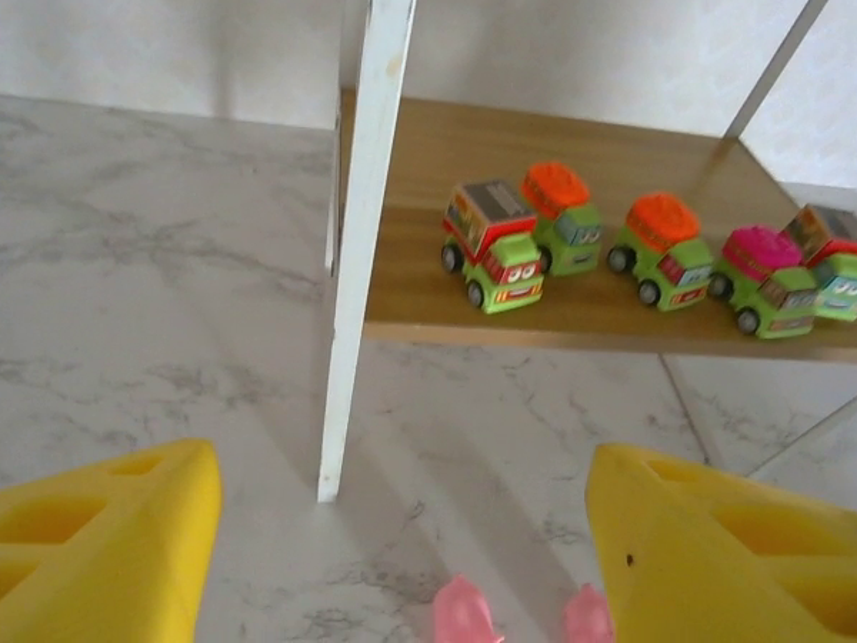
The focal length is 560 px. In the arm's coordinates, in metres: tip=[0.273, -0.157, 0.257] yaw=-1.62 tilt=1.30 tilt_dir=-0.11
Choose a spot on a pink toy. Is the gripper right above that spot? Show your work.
Pink toy: at (463, 620)
Where the gripper would land: below the picture
Error right in the picture ≈ 0.072 m
Error up in the picture ≈ 0.036 m
Picture right, in the arm's axes = (cos(yaw), sin(yaw)) = (cos(-1.62), sin(-1.62)) = (-0.049, -0.999)
Picture up, in the arm's axes = (-sin(yaw), cos(yaw)) = (0.999, -0.049)
Move = error right × picture right + error up × picture up = 0.072 × (-0.049, -0.999) + 0.036 × (0.999, -0.049) = (0.032, -0.074) m
Goal = tip + move = (0.273, -0.157) + (0.032, -0.074) = (0.305, -0.231) m
Length of the move = √(0.032² + (-0.074)²) = 0.081 m
Lined up (within 0.02 m)? 0.081 ≥ 0.02, so no
